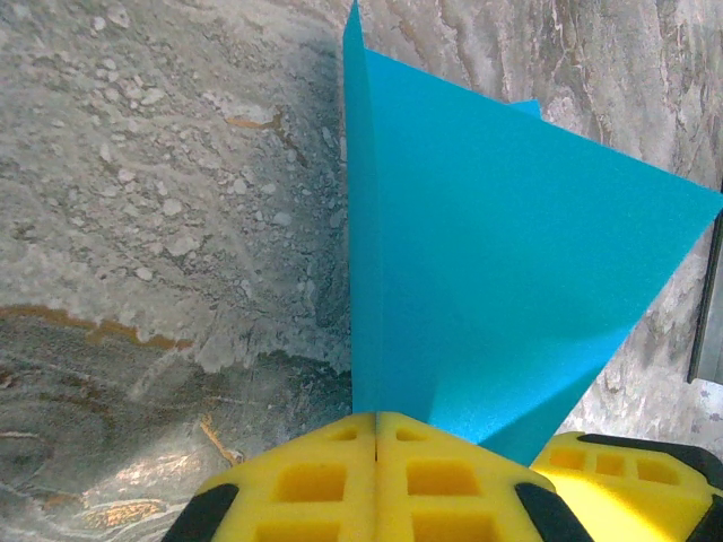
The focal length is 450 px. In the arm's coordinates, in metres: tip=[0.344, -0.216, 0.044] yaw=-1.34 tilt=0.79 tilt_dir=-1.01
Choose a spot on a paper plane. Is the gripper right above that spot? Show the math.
Paper plane: pixel (486, 248)
Going straight down, the gripper lands at: (296, 391)
Offset right in the picture ≈ 0.047 m
Offset up in the picture ≈ 0.034 m
Picture right, in the arm's axes = (cos(yaw), sin(yaw)) = (cos(-1.34), sin(-1.34)) = (0.229, -0.973)
Picture up, in the arm's axes = (-sin(yaw), cos(yaw)) = (0.973, 0.229)
Move = offset right * picture right + offset up * picture up = 0.047 * (0.229, -0.973) + 0.034 * (0.973, 0.229) = (0.044, -0.038) m
Target = tip + move = (0.344, -0.216) + (0.044, -0.038) = (0.388, -0.254) m
Distance to move = sqrt(0.044^2 + (-0.038)^2) = 0.058 m
Lined up (within 0.02 m)? 0.058 >= 0.02, so no
